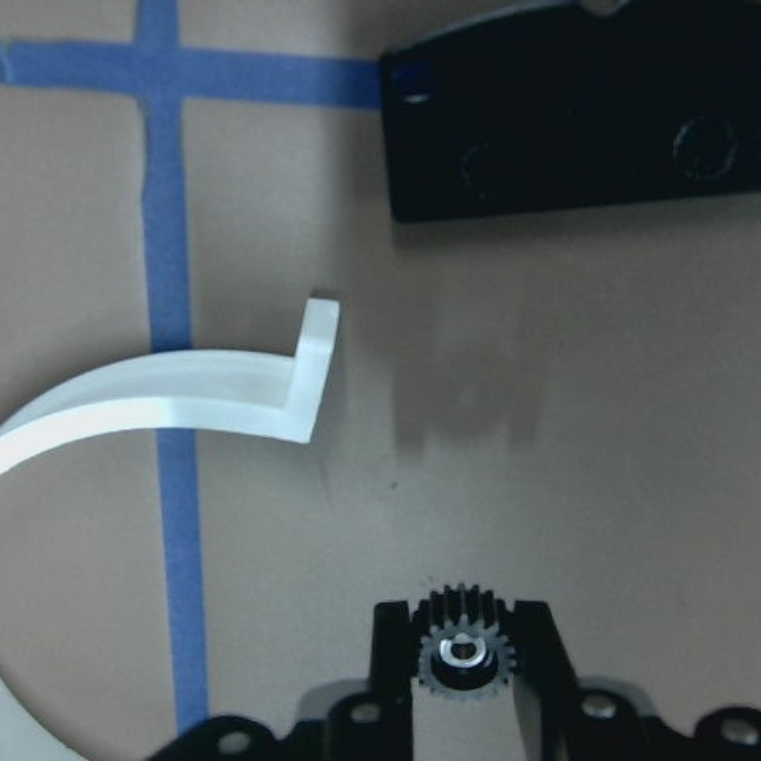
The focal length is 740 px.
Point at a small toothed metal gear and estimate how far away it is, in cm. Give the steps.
Location: (468, 657)
Edge pixels: (421, 645), (508, 638)
Apparent size = sqrt((508 - 421)^2 + (645 - 638)^2) = 87 px
Actual size ≈ 1.7 cm
Depth = focal length * actual size / apparent size = 740 * 1.7 / 87 = 14.5 cm
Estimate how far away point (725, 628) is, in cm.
21.7
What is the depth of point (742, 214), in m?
0.17
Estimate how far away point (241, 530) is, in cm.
19.9
